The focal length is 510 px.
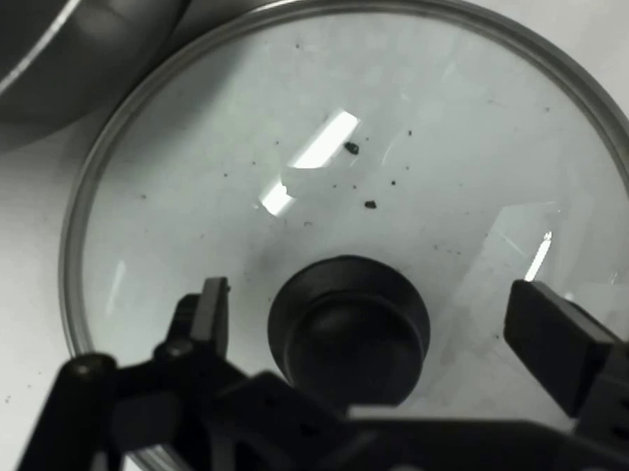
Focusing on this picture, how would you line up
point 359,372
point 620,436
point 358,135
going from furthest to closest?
1. point 358,135
2. point 359,372
3. point 620,436

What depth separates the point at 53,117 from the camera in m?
0.151

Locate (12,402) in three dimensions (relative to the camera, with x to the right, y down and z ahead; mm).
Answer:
(-153, 85, 246)

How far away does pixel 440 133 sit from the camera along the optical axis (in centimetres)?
21.5

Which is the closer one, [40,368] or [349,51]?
[349,51]

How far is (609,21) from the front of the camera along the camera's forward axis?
0.205 meters

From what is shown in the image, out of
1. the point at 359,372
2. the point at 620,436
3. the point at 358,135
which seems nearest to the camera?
the point at 620,436

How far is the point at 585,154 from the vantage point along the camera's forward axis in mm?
217

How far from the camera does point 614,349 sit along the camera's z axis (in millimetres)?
125

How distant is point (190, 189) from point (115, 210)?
36 mm

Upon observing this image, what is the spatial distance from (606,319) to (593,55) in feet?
0.363

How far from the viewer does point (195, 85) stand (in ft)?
0.692

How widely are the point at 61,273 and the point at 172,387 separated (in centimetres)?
14.7

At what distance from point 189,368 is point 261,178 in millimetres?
125

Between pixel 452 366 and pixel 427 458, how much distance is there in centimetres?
16.1

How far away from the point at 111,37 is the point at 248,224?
0.343 ft

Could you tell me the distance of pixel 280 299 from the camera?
0.706ft

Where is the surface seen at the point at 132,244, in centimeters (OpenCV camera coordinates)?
(-8.3, 0.4, 22.7)

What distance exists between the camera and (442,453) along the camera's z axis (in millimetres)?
90

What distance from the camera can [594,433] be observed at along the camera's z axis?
0.292ft

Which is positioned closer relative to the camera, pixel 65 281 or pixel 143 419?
pixel 143 419

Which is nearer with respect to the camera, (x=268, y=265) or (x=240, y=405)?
(x=240, y=405)

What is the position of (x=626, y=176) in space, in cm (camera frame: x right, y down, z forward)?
(12.5, -2.4, 21.8)
